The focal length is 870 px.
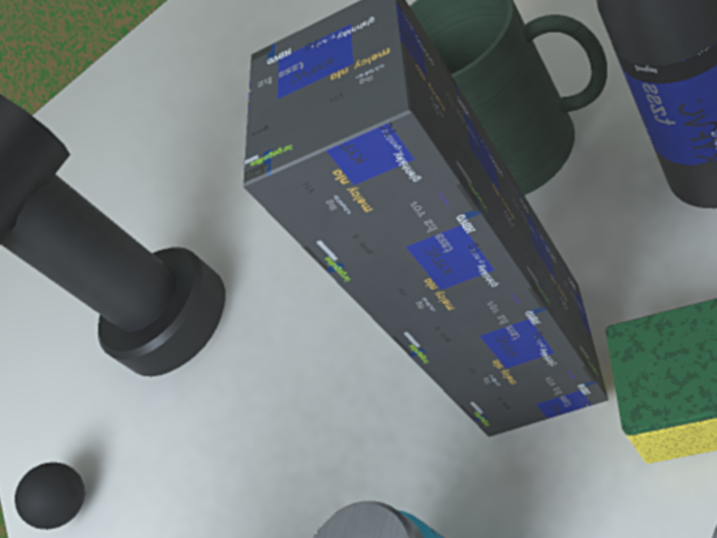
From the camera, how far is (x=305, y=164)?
11.91 inches

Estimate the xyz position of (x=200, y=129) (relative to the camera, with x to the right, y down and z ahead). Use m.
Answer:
(-0.141, -0.125, 0.783)

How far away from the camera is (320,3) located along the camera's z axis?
80.1cm

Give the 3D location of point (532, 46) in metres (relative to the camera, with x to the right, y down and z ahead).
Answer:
(0.102, -0.130, 0.500)

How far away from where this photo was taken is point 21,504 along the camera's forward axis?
0.57 meters

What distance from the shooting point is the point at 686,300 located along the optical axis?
450mm

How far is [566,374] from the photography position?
0.42m

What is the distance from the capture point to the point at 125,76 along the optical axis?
91.3 centimetres

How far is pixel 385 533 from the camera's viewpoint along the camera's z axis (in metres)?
0.36

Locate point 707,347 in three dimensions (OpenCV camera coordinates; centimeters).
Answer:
(15.9, 3.6, 38.7)

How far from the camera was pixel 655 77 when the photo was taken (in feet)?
1.32

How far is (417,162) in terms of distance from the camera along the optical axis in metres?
0.30
